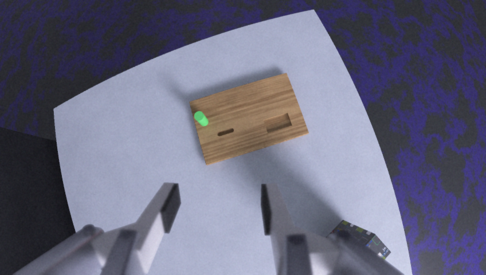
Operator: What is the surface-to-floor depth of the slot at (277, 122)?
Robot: 5mm
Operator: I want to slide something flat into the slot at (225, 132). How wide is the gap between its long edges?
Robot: 7mm
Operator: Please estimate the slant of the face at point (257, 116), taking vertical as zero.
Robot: 90°
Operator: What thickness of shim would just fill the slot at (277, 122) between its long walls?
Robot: 20mm
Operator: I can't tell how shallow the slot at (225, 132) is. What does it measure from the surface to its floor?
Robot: 6mm
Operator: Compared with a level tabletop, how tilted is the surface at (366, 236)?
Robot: 90°
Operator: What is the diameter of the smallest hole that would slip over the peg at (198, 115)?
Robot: 13mm
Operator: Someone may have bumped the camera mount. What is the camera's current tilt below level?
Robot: 80°
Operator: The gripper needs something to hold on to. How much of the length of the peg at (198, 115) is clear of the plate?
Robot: 35mm
